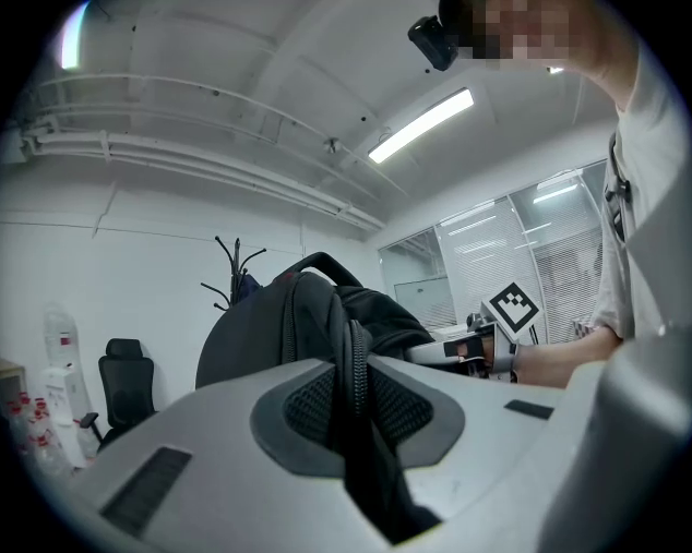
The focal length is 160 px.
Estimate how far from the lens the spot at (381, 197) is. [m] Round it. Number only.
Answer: 2.9
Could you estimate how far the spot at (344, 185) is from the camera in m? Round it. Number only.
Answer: 2.6
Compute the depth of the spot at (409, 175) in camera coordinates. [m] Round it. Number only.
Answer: 2.4
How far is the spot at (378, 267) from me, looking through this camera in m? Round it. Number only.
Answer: 2.9
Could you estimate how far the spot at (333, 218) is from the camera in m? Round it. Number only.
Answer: 2.7
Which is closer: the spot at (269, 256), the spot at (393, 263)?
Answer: spot at (269, 256)
